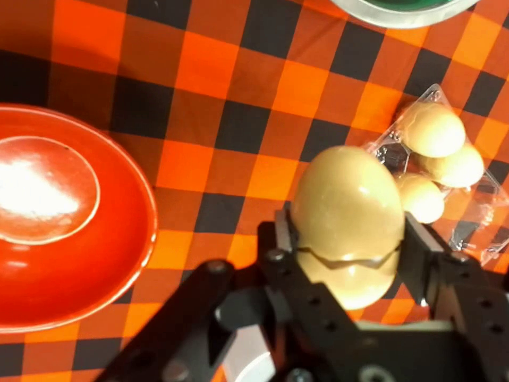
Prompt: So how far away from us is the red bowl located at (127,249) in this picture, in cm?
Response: 28.6 centimetres.

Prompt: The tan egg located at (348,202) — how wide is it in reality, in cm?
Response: The tan egg located at (348,202): about 4.2 centimetres.

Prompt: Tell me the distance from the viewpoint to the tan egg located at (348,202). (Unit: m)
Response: Somewhere near 0.143 metres.

